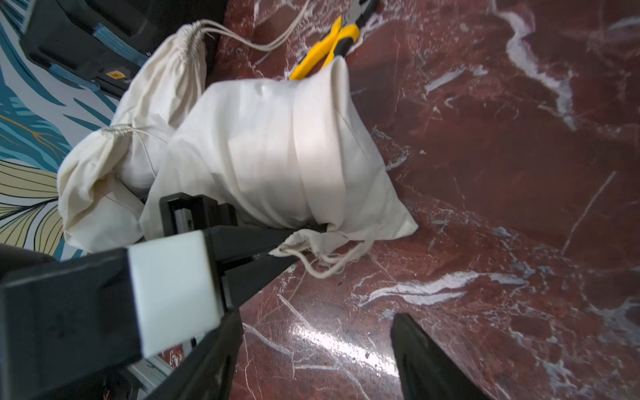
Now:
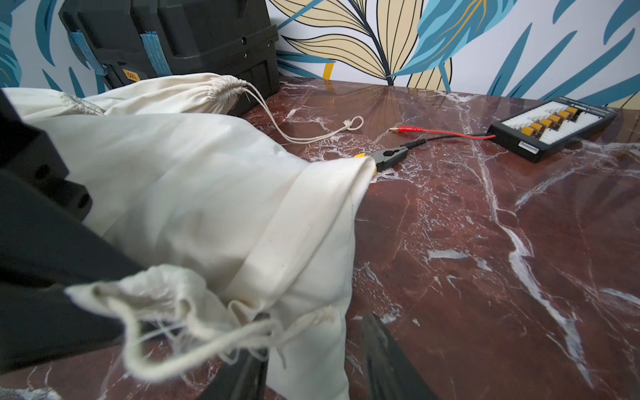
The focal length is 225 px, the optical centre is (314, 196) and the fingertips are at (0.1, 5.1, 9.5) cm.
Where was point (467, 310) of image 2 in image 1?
[464, 121]
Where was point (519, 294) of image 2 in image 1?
[515, 81]
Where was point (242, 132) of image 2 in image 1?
[226, 100]
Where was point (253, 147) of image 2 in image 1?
[242, 106]
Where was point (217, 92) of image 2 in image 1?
[186, 52]
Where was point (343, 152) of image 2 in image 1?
[322, 26]
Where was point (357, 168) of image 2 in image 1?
[329, 79]
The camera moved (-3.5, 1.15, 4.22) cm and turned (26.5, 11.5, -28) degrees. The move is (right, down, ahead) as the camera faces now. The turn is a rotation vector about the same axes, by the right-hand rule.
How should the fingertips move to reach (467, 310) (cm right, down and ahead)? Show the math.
In image 1: (464, 121)
Lens distortion: small
With the camera's turn undone = (464, 121) rotated by (-26.5, -11.5, 28) degrees = (401, 289)
Shift in x = 401 - 467 = -66 px
Pixels from centre = 401 - 314 = 87 px
Depth = (focal length · move right - pixels from centre · move ahead) / shift = (225 · (-3.5) - 87 · 4.22) / (-66) = (-787.5 - 367.14) / (-66) = -1154.64 / (-66) = 17.5 cm
Right of the camera ≈ 11.9 cm
Down from the camera ≈ 8.3 cm
From the fingertips = (right, down, depth) - fingertips = (11.9, 8.3, 17.5) - (0.1, 5.1, 9.5) = (11.8, 3.2, 8.0) cm
Would the fingertips close on that exact spot? no
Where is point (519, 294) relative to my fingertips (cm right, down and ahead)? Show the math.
In image 1: (515, 81)
Lens distortion: small
With the camera's turn undone = (515, 81) rotated by (-26.5, -11.5, 28) degrees = (444, 276)
Shift in x = 444 - 519 = -75 px
Pixels from centre = 444 - 314 = 130 px
Depth = (focal length · move right - pixels from centre · move ahead) / shift = (225 · (-3.5) - 130 · 4.22) / (-75) = (-787.5 - 548.6) / (-75) = -1336.1 / (-75) = 17.8 cm
Right of the camera ≈ 16.3 cm
Down from the camera ≈ 7.3 cm
From the fingertips = (right, down, depth) - fingertips = (16.3, 7.3, 17.8) - (0.1, 5.1, 9.5) = (16.2, 2.2, 8.3) cm
Would the fingertips close on that exact spot? no
